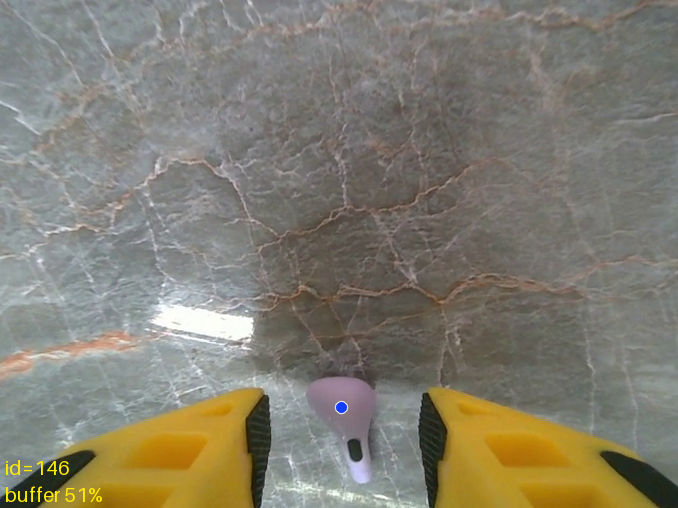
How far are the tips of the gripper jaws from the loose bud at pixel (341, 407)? 0.7 centimetres
